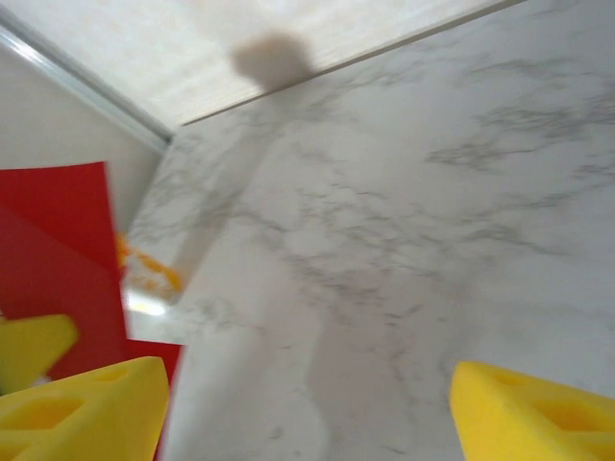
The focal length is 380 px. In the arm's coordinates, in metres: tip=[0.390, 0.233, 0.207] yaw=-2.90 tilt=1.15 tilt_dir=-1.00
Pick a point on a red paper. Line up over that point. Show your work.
Red paper: pixel (58, 231)
Where the gripper would land: (502, 448)
Gap right in the picture ≈ -0.131 m
Gap up in the picture ≈ 0.083 m
Picture right, in the arm's axes = (cos(yaw), sin(yaw)) = (cos(-2.90), sin(-2.90)) = (-0.971, -0.239)
Picture up, in the arm's axes = (-sin(yaw), cos(yaw)) = (0.239, -0.971)
Move = gap right × picture right + gap up × picture up = -0.131 × (-0.971, -0.239) + 0.083 × (0.239, -0.971) = (0.147, -0.049) m
Target = tip + move = (0.390, 0.233) + (0.147, -0.049) = (0.537, 0.184) m
Distance to move = √(0.147² + (-0.049)²) = 0.155 m
Already lined up (within 0.02 m)? 0.155 ≥ 0.02, so no
